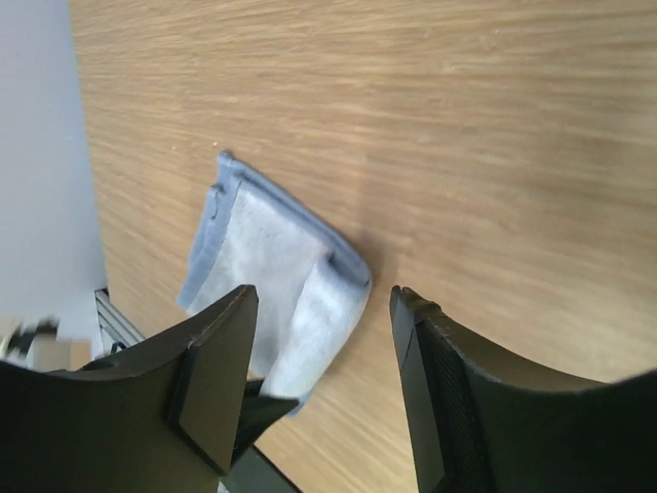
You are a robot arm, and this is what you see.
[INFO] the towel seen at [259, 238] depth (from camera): 33.1 cm
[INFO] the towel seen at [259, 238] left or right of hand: Left
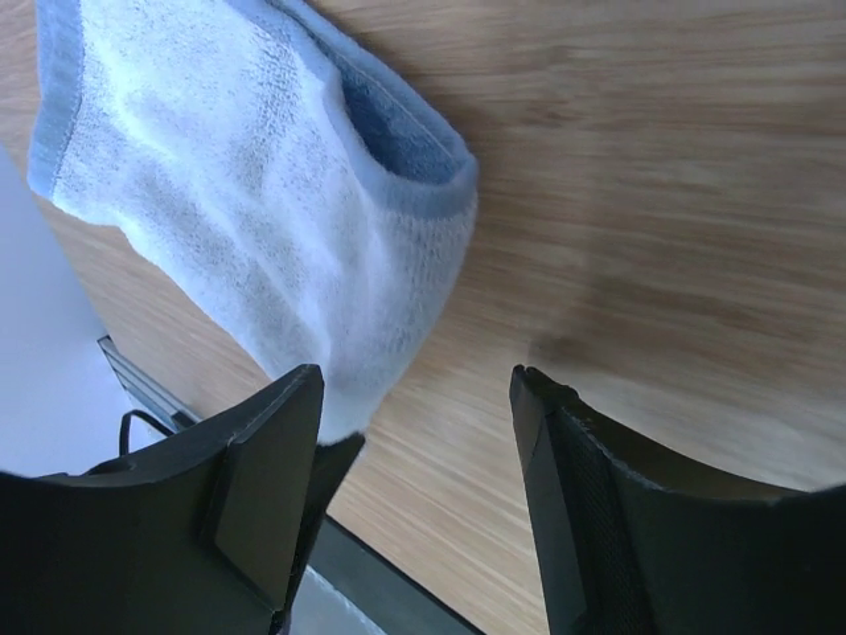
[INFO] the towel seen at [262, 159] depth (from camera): 17.5 cm
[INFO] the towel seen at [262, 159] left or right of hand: Left
